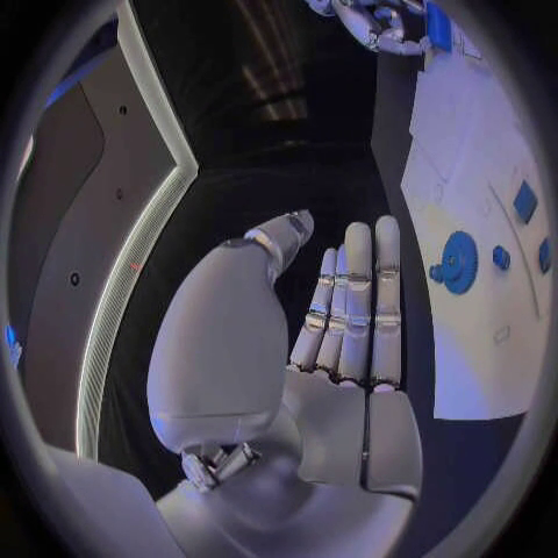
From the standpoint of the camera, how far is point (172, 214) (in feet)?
3.539

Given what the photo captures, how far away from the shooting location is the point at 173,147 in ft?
3.575

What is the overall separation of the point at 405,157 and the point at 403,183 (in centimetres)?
5.1

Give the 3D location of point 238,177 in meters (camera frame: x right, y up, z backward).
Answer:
(-0.282, 0.546, -0.955)

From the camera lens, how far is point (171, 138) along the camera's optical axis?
106.8 cm

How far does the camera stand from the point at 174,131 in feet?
3.557

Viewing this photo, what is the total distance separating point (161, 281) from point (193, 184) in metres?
0.823

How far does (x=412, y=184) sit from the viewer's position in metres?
0.234

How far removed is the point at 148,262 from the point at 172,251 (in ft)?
0.998

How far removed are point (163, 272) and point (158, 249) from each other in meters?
0.253

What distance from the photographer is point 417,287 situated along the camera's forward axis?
228 mm

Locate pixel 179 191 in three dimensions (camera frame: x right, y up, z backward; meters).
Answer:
(-0.880, 0.608, -1.121)

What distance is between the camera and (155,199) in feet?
3.246

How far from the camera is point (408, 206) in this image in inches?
10.04

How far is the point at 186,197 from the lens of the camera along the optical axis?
1127mm

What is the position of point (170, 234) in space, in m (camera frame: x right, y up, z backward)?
(-0.794, 0.255, -0.950)

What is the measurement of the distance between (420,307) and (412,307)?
32 millimetres
